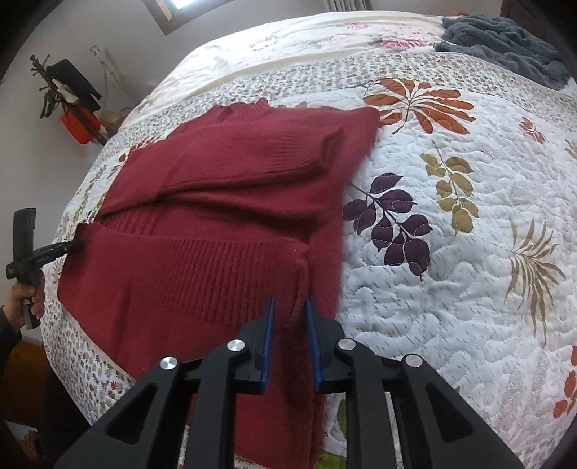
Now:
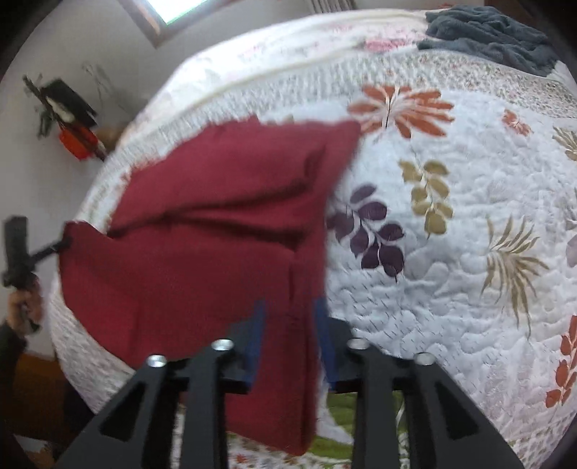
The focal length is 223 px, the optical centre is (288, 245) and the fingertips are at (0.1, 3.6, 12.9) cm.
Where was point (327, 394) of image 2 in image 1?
[337, 406]
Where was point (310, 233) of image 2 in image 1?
[325, 222]
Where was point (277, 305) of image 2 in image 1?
[286, 301]
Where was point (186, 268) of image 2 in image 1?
[178, 254]
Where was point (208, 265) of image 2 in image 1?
[205, 253]
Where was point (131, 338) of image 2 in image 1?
[115, 328]
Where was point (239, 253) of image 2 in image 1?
[241, 241]
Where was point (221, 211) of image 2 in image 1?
[223, 193]
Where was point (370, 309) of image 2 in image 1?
[393, 311]
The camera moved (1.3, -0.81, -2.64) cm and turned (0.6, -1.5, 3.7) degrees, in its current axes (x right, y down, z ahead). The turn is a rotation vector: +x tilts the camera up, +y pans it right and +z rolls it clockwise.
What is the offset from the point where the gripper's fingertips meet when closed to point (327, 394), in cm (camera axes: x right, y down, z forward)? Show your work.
Same point in image 1: (337, 406)
Lens distortion: too large to triangulate
Depth by eye ≈ 14.0 cm
Right of the camera ≈ 2.9 cm
Down from the camera ≈ 11.3 cm
Offset = (right, down, depth) - fingertips = (2.9, 11.3, 14.0) - (0.1, 3.6, 12.9) = (2.8, 7.7, 1.1) cm
Between the fingers? no
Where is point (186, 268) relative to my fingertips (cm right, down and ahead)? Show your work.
Same point in image 1: (178, 254)
Lens distortion: small
Without the rotation = (178, 254) rotated by (-0.6, 1.5, -3.7) degrees = (186, 263)
Parallax in y = 263 - 268 = -5 px, too small to triangulate
Depth by eye ≈ 22.6 cm
Right of the camera ≈ -11.3 cm
Down from the camera ≈ 2.5 cm
Offset = (right, down, depth) - fingertips = (-11.3, 2.5, 22.6) - (0.1, 3.6, 12.9) = (-11.4, -1.1, 9.7) cm
Between the fingers? no
